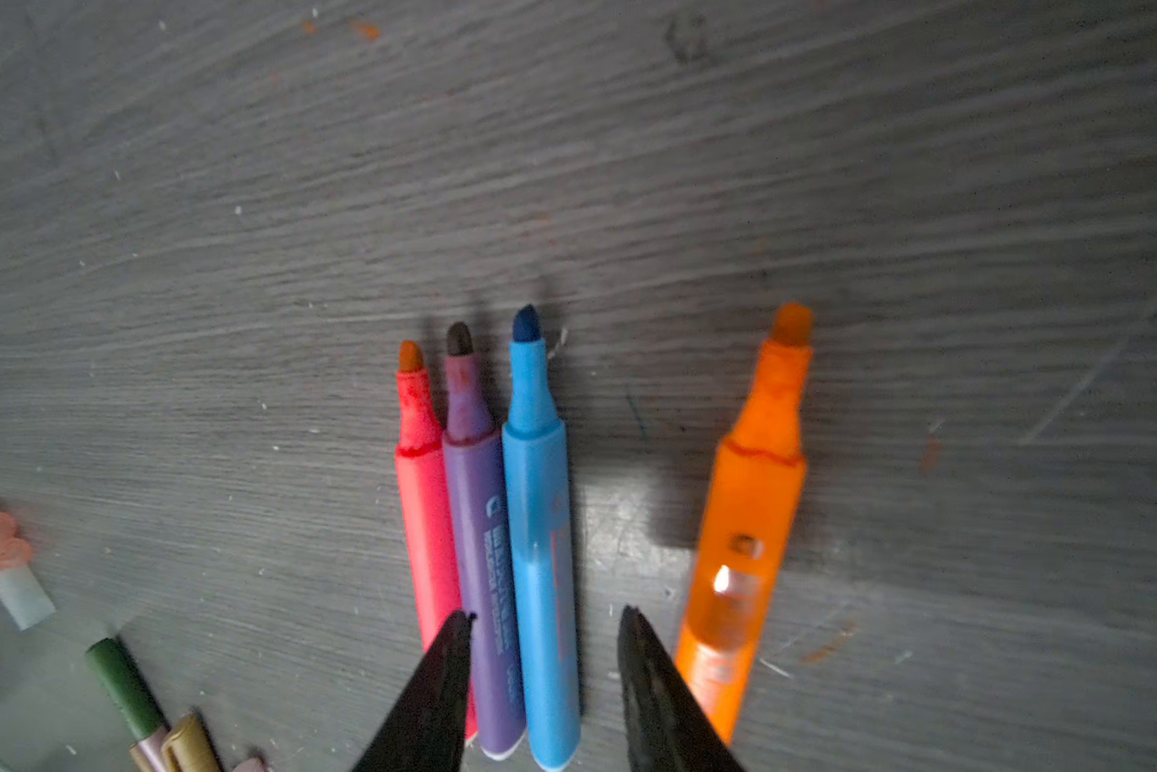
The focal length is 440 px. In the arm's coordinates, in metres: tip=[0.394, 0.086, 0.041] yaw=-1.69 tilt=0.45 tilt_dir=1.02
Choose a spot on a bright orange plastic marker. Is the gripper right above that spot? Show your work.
Bright orange plastic marker: at (759, 464)
Going straight down, the gripper lands at: (571, 581)
Offset right in the image ~ 0.037 m
Offset up in the image ~ 0.038 m
Image right, in the arm's axes = (cos(yaw), sin(yaw)) = (cos(-1.69), sin(-1.69)) = (-0.119, -0.993)
Image up, in the arm's axes = (-sin(yaw), cos(yaw)) = (0.993, -0.119)
Move = offset right * image right + offset up * image up = 0.037 * (-0.119, -0.993) + 0.038 * (0.993, -0.119) = (0.033, -0.041) m
New position = tip + move = (0.394, 0.086) + (0.033, -0.041) = (0.427, 0.045) m
Length of the move = sqrt(0.033**2 + (-0.041)**2) = 0.053 m
Lined up (within 0.02 m)? 0.053 >= 0.02, so no
